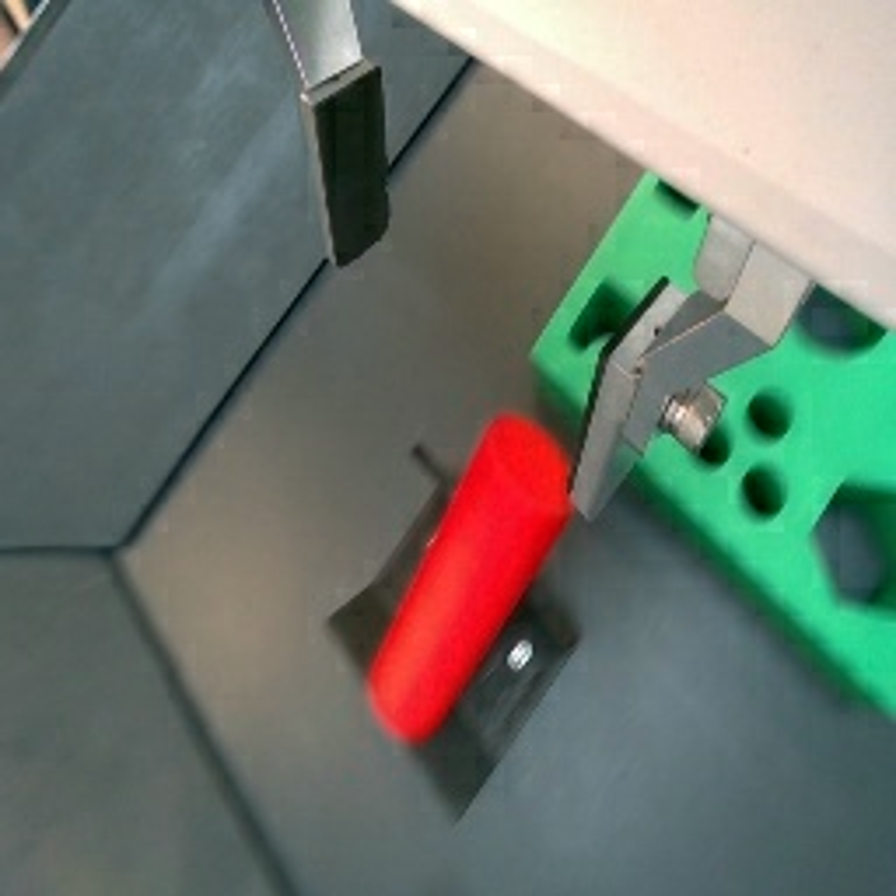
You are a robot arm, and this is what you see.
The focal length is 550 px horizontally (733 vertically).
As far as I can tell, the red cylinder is 24 centimetres from the camera.
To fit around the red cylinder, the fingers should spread 5 centimetres.
